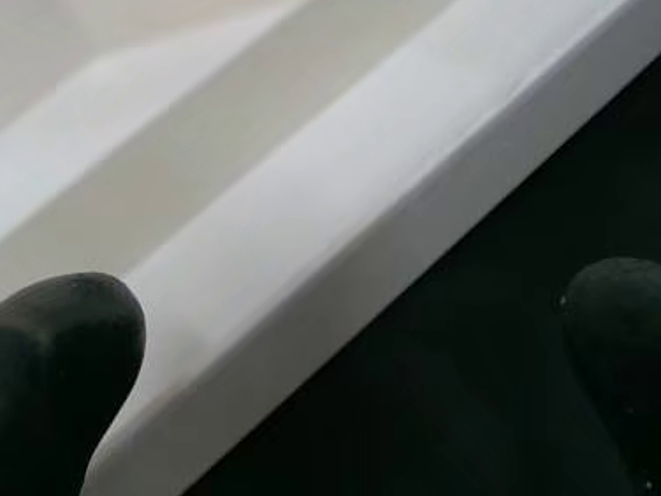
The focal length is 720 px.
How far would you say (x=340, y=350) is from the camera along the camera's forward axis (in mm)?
148

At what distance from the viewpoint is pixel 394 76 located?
0.583 ft

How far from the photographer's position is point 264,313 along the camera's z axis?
0.113m

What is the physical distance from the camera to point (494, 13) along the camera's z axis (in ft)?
0.594

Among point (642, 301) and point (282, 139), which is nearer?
point (642, 301)

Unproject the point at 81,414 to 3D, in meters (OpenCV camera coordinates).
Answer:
(-0.025, 0.017, 0.071)

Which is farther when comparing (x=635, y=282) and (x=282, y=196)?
(x=282, y=196)

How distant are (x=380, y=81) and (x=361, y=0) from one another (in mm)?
21

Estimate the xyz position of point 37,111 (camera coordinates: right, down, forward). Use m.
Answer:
(-0.079, -0.037, 0.189)

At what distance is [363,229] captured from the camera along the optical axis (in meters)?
0.119

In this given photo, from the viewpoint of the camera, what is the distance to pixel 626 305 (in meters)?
0.090

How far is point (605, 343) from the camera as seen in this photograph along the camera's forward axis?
0.091 metres

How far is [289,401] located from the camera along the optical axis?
14.4 centimetres

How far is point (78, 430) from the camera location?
0.070 metres

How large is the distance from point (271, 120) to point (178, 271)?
4.1 centimetres

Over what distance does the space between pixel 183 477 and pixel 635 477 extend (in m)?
0.074

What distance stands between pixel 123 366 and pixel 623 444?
60 mm

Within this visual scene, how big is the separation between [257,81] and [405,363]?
0.068 metres

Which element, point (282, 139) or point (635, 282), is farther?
point (282, 139)

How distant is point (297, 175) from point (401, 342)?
47 mm

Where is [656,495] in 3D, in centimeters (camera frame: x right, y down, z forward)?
(3.6, 2.7, 8.1)
